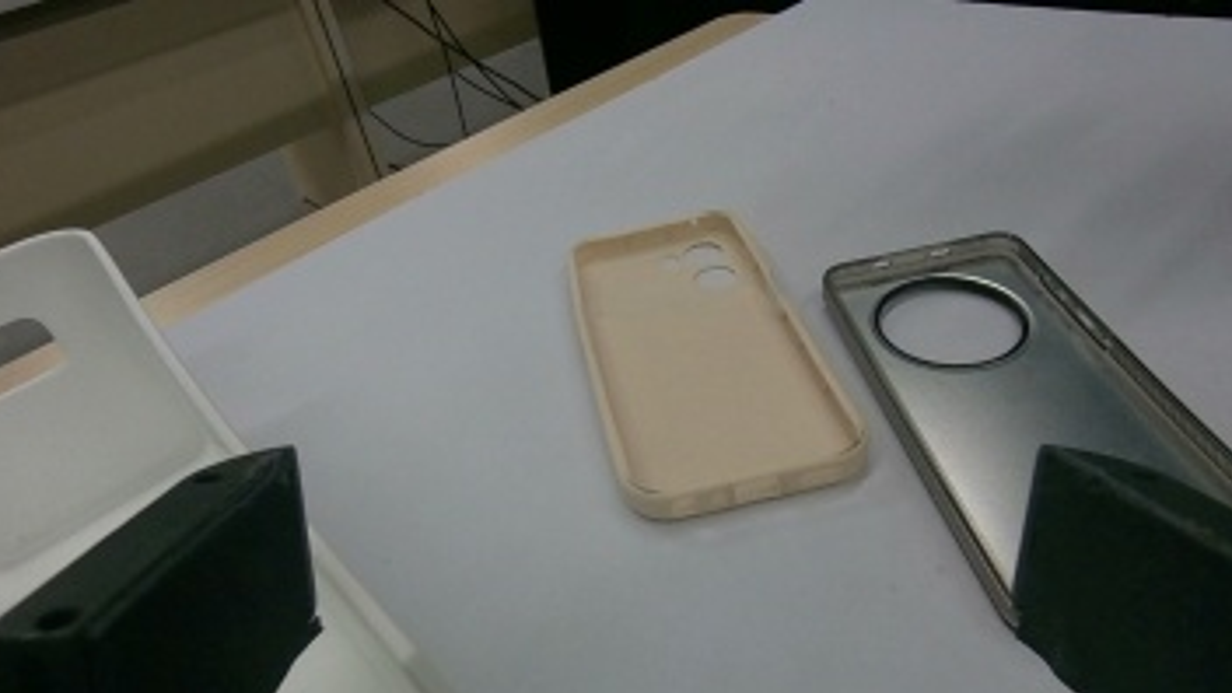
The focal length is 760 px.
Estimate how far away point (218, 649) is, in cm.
7.2
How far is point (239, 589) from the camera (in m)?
0.076
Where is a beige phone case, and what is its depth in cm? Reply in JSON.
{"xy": [733, 428], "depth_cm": 26.6}
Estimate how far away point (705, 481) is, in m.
0.249
